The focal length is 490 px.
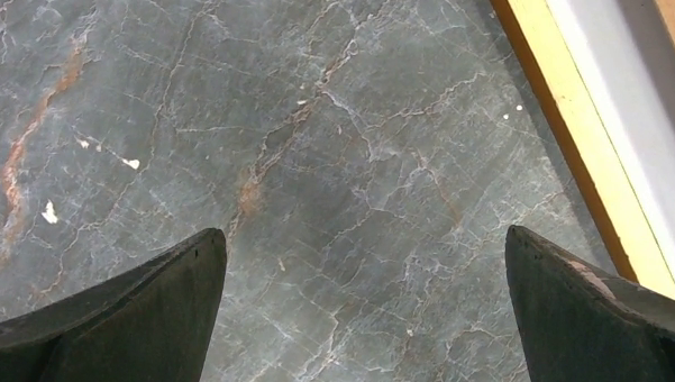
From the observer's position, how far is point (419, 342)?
0.796 ft

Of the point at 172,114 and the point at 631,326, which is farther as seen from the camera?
the point at 172,114

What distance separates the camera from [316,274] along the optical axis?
240 millimetres

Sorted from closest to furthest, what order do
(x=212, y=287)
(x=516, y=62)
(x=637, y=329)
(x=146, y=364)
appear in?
1. (x=637, y=329)
2. (x=146, y=364)
3. (x=212, y=287)
4. (x=516, y=62)

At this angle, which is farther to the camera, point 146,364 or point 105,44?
point 105,44

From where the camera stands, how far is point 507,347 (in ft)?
0.79

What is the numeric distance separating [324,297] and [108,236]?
0.11m

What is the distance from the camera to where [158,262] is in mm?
114

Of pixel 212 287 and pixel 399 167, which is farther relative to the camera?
pixel 399 167

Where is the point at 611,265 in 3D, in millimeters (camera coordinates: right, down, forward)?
(136, 37, 232)

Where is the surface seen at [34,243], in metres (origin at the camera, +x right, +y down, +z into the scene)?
(-0.146, 0.025, 0.244)

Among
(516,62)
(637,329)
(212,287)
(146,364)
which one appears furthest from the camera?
(516,62)

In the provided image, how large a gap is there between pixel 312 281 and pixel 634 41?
0.19m

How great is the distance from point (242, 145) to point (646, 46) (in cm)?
19.5

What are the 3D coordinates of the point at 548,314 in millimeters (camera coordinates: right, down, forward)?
(49, 28, 109)

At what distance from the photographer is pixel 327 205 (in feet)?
0.77

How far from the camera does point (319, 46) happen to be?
0.22 meters

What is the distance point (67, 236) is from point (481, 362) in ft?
0.70

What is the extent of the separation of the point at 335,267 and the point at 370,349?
46 millimetres

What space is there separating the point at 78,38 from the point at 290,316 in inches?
6.45

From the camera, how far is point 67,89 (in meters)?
0.23

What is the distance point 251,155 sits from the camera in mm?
232

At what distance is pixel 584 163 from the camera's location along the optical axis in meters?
0.21
